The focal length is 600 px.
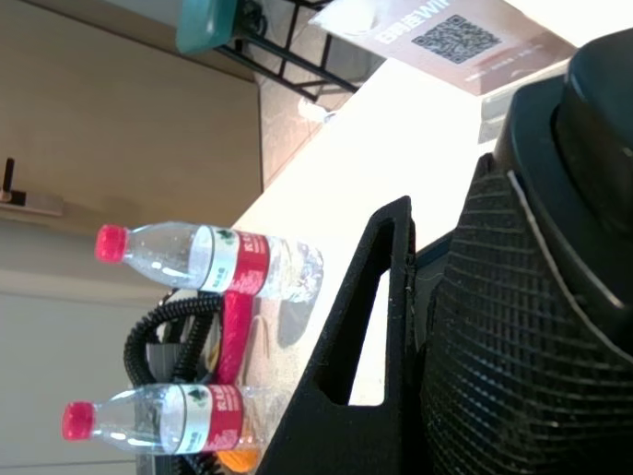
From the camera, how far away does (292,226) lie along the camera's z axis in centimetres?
71.5

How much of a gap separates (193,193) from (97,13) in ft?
2.89

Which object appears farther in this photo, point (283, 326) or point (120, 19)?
point (120, 19)

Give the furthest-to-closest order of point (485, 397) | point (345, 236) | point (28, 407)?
point (28, 407)
point (345, 236)
point (485, 397)

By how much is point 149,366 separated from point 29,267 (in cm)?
155.7

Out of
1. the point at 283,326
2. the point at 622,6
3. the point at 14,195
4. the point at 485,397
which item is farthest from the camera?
the point at 14,195

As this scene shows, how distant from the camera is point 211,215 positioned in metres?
2.56

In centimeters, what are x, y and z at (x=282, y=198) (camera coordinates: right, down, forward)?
(-3.9, -4.7, 75.2)

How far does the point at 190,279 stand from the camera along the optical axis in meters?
0.58

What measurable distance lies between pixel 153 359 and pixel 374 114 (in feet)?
1.45

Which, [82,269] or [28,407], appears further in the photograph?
[82,269]

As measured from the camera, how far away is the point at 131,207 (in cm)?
241.1

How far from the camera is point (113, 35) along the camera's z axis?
2718 millimetres

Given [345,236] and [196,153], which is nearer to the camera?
[345,236]

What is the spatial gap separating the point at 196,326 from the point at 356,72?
156.6 centimetres

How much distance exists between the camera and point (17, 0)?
2.54 meters

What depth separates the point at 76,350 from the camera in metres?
1.97

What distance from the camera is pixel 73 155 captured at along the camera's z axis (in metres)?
2.38

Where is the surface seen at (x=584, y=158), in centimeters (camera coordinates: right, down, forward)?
(2.7, -0.8, 5.7)

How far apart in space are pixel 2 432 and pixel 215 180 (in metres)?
1.26

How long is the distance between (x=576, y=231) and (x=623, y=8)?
38.9cm

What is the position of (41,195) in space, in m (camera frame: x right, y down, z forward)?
(-0.936, -0.141, 2.248)

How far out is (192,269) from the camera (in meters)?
0.58
